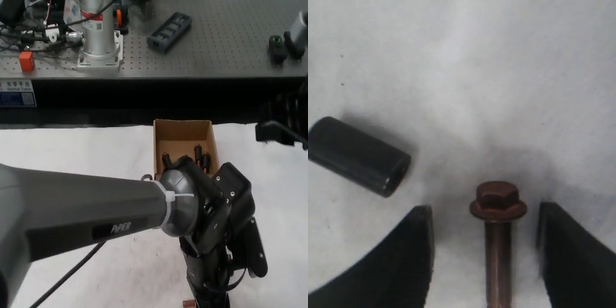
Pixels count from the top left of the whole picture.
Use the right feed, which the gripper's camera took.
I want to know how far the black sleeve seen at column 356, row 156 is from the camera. It's 11.4cm away.
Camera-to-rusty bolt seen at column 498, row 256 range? 11.8cm or so.
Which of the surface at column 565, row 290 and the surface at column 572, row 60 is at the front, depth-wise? The nearer one is the surface at column 565, row 290.
